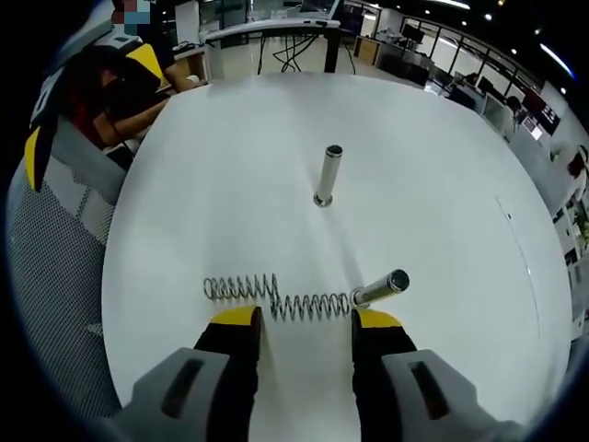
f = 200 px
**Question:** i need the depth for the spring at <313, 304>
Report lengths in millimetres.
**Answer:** around 130 millimetres

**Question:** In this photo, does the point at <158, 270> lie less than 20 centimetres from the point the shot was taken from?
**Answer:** yes

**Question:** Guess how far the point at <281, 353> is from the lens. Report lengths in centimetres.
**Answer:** around 11.1 centimetres

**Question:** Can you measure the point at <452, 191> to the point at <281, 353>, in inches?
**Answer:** around 10.5 inches

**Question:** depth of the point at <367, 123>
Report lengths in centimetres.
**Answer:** around 25.7 centimetres

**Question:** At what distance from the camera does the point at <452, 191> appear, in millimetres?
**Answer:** around 202 millimetres

